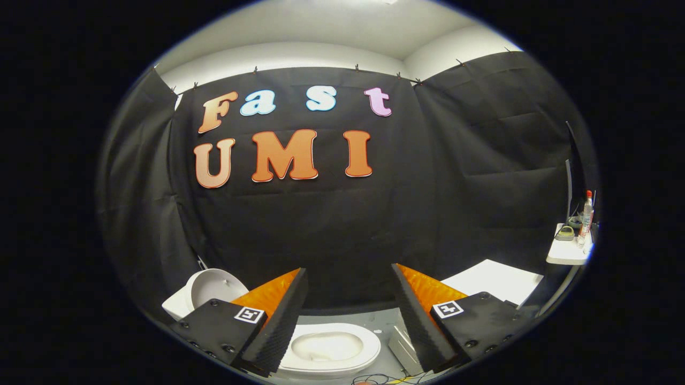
Compared to pixel <242, 145>, how much farther from the lens is pixel <467, 128> (cm)? Number only.
Answer: 15.5
Depth reading at pixel <248, 99> (cm)? Number only.
Answer: 96.5
I want to know how far pixel <306, 122> is from the camera. Answer in cm. Number only.
Answer: 107.5
Length of the straight line joining pixel <467, 128> and pixel <242, 145> (cm)? Number only.
Answer: 172.3
Estimate how far pixel <364, 266> lies from pixel <322, 86> in the physical scene. Answer in cm. Number only.
Answer: 162.9
Determine the distance from pixel <478, 116> to pixel <306, 122>. Answer in cm. Number only.
Answer: 137.1
Compute the depth of pixel <364, 266> in camera coordinates. Answer in cm. Number only.
Answer: 113.4
